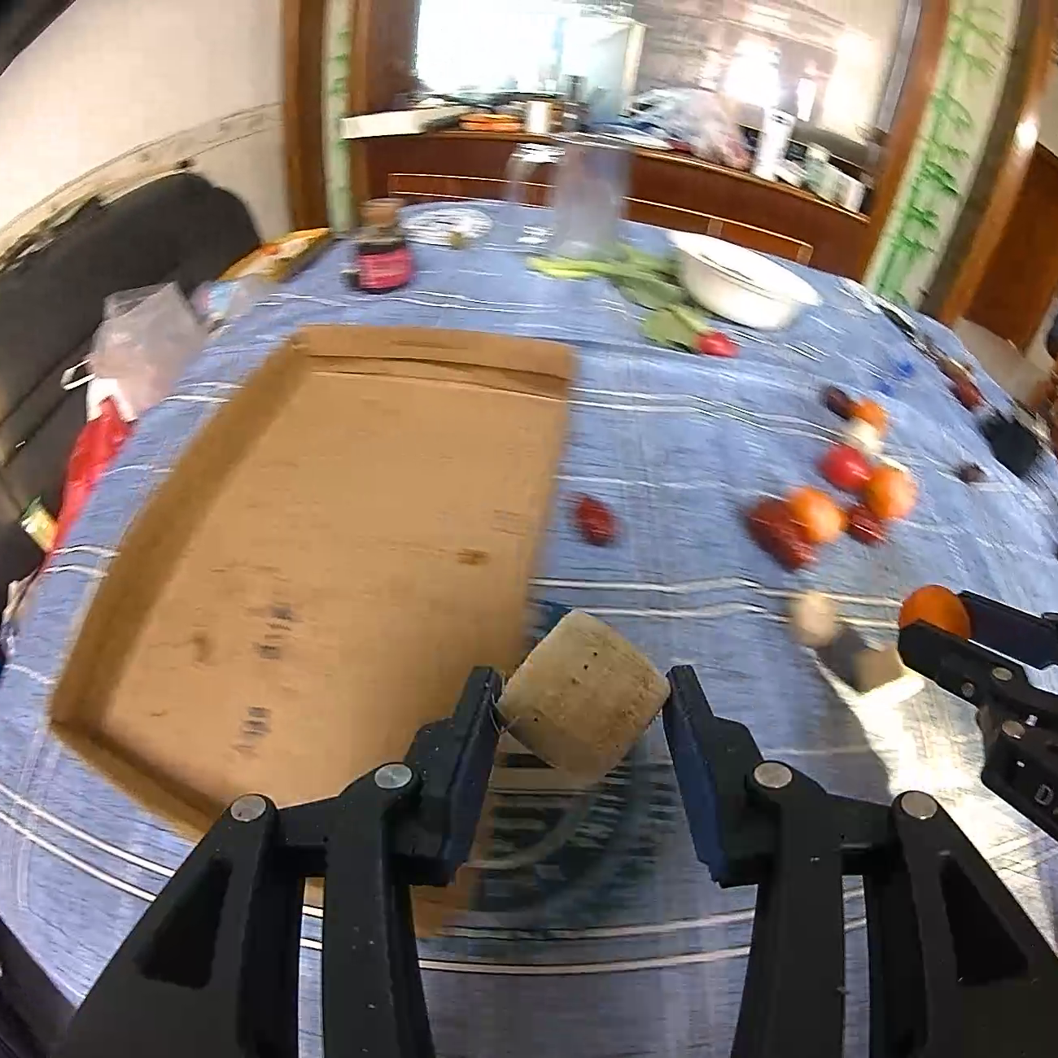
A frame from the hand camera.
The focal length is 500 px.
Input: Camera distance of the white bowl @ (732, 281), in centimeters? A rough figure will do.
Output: 38cm
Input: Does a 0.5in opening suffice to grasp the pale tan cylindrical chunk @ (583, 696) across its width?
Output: no
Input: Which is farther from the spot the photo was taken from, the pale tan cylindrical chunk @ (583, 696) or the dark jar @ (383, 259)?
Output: the dark jar
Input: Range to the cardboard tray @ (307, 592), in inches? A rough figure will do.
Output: 8in
